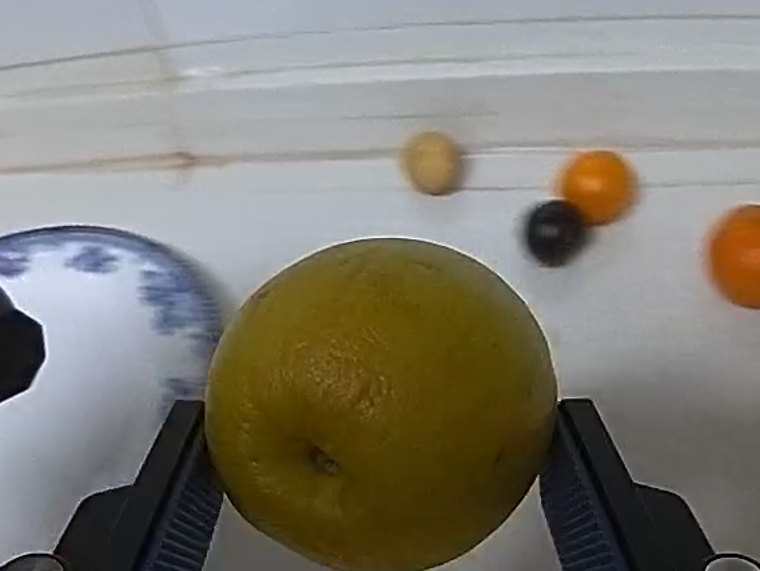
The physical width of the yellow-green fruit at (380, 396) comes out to 46 mm.
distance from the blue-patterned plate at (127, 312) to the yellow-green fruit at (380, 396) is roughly 265 mm
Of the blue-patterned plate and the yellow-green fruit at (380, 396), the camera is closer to the yellow-green fruit.
